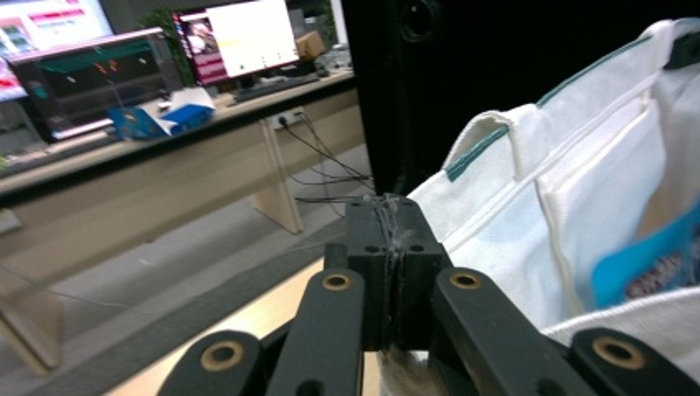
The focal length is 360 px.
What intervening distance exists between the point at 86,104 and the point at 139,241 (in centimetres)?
70.0

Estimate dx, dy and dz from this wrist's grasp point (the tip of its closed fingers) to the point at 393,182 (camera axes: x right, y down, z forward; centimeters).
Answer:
(20.1, -8.5, 162.6)

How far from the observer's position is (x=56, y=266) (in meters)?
1.337

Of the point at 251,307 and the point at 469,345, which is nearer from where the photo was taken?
the point at 469,345

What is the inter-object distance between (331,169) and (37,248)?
155.6 cm

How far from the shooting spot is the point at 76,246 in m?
1.355

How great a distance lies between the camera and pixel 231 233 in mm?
2112

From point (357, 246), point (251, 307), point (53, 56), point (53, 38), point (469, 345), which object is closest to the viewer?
point (469, 345)

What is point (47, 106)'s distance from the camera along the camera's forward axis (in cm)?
153.9

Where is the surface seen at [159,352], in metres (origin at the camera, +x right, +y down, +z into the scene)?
(-0.743, 0.600, 1.385)

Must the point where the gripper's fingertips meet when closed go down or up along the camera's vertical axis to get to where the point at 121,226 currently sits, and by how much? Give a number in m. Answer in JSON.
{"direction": "down", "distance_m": 0.107}

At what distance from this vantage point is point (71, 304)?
5.712 ft

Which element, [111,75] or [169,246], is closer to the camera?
[111,75]

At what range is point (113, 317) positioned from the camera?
63.44 inches

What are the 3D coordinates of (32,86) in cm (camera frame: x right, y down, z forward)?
(-133.4, -46.9, 149.2)

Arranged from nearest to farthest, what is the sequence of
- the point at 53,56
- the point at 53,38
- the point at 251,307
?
the point at 251,307, the point at 53,56, the point at 53,38

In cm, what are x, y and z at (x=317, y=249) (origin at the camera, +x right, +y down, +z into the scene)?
(-16.5, 26.2, 182.4)

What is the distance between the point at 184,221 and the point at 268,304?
1.186m

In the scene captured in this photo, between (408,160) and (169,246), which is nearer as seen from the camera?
(408,160)

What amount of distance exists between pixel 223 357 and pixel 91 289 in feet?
7.358

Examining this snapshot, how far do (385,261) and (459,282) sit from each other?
0.017 m

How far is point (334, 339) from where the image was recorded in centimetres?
5.6

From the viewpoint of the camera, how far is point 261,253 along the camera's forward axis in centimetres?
188.7

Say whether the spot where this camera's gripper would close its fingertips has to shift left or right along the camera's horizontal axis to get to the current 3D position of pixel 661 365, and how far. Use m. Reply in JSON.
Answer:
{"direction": "right", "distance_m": 0.035}

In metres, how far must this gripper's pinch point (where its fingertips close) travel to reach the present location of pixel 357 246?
0.031

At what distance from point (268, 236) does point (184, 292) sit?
52.0 cm

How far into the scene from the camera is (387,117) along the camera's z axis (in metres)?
1.574
